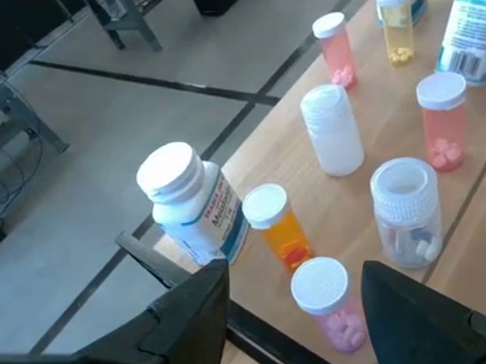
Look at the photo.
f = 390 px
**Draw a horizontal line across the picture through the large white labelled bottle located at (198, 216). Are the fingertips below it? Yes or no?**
Yes

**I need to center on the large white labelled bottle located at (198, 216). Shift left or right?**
left

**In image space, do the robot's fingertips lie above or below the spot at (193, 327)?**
Above

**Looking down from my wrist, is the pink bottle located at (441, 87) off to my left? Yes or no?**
No

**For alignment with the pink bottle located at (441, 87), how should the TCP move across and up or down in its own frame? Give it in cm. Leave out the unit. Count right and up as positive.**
9.2, 4.6

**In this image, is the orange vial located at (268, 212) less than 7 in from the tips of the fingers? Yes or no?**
Yes

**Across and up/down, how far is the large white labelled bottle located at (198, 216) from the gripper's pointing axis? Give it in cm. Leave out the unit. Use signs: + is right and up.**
-5.3, -3.0

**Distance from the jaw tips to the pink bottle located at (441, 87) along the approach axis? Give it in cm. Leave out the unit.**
14.2

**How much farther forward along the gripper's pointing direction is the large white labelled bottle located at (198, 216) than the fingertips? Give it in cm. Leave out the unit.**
12.9

